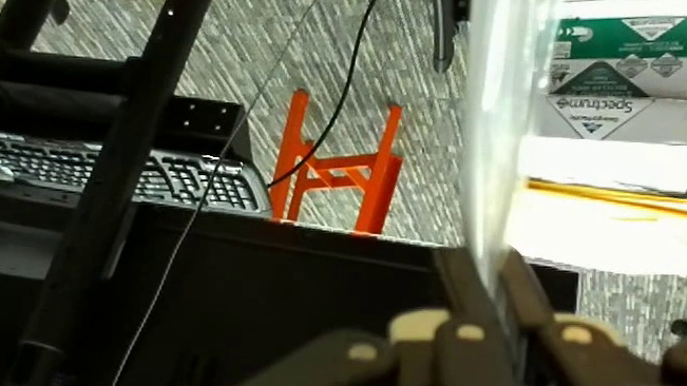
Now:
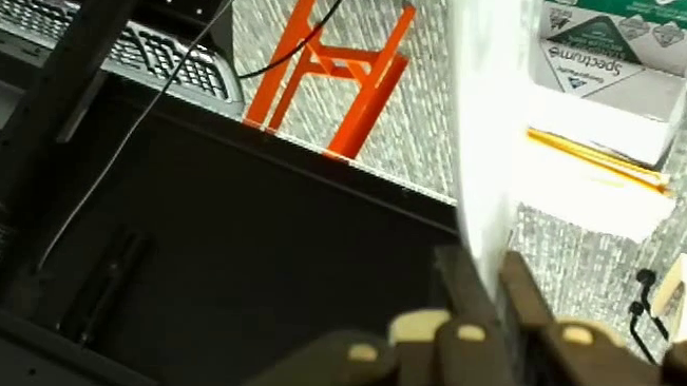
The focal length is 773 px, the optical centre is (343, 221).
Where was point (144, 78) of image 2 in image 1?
[173, 203]
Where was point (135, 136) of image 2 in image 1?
[180, 255]
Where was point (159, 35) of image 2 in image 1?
[183, 157]
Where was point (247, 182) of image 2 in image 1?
[300, 280]
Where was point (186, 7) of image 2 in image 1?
[204, 126]
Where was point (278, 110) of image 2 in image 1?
hidden
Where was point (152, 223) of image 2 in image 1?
[213, 339]
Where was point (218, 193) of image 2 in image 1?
[274, 296]
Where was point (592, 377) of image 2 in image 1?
on the gripper
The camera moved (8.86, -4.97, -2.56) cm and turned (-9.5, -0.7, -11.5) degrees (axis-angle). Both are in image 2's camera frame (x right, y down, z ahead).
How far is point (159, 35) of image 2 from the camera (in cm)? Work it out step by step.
In image 1: (183, 157)
Lens distortion: small
Without the rotation = (183, 157) rotated by (9.5, 0.7, 11.5) degrees = (217, -5)
Parallax in x = 217 − 159 = 58 px
Pixels from centre = 217 − 343 = -126 px
Depth = (focal length × move right − pixels from centre × move ahead) ÷ parallax = (773 × 8.86 − (-126) × (-2.56)) ÷ 58 = (6848.78 − 322.56) ÷ 58 = 6526.22 ÷ 58 = 112.5 cm
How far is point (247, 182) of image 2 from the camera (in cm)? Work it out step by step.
In image 1: (300, 280)
Lens distortion: small
Without the rotation = (300, 280) rotated by (9.5, 0.7, 11.5) degrees = (311, 144)
Parallax in x = 311 − 247 = 64 px
Pixels from centre = 311 − 343 = -32 px
Depth = (focal length × move right − pixels from centre × move ahead) ÷ parallax = (773 × 8.86 − (-32) × (-2.56)) ÷ 64 = (6848.78 − 81.92) ÷ 64 = 6766.86 ÷ 64 = 105.7 cm
